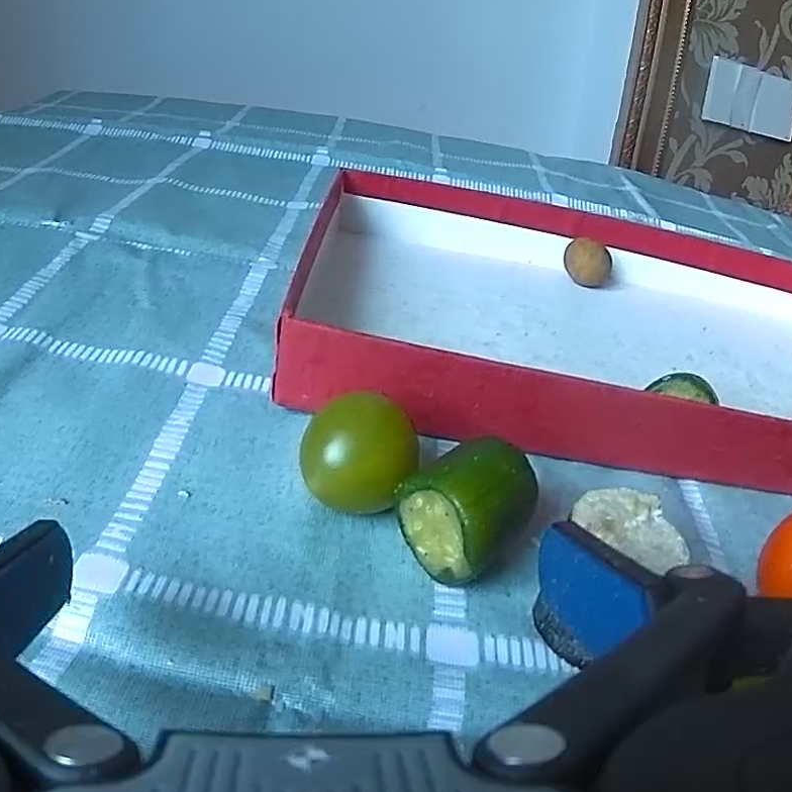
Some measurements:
**Now determine: the light switch seen at (752, 100) or the green tomato, which is farther from the camera?**
light switch

**In this picture, how far from the camera is the red box? [cm] Leave out the unit.**
38.7

**Does the cut cucumber seen at (460, 510) measure less than 2 centimeters from side to side? Write 1 for yes and 0 for no.**
0

**What's the grasp width for the green tomato? [cm] Leave out the unit.**
2.9

